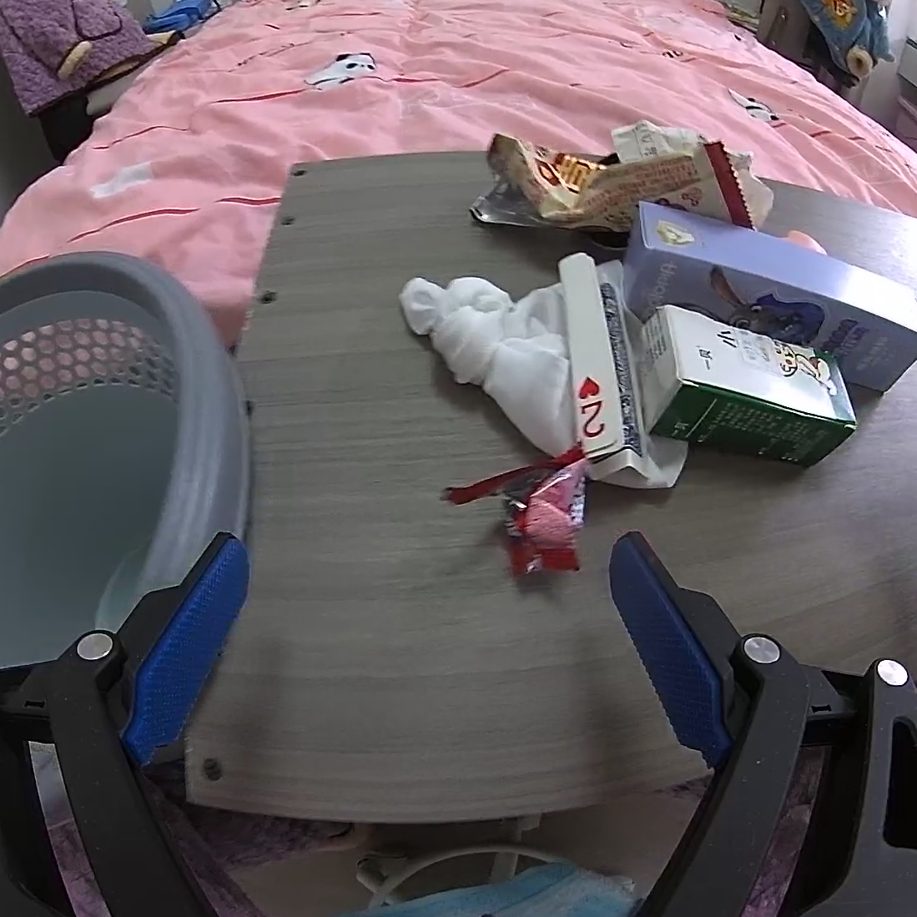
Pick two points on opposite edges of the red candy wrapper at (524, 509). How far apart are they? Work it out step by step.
Actual span ≈ 3.0 cm
Endpoints: (512, 470), (544, 571)
Span in the image = √((544 - 512)² + (571 - 470)²) = 106 px
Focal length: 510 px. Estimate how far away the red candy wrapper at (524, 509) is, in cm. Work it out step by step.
Distance = focal length × actual span / span in the image = 510 × 3.0 / 106 = 14.4 cm
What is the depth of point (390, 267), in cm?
21.9
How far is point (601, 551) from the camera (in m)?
0.15
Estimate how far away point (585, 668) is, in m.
0.13
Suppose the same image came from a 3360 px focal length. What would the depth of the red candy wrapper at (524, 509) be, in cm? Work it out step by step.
Distance = focal length × actual span / span in the image = 3360 × 3.0 / 106 = 95.1 cm
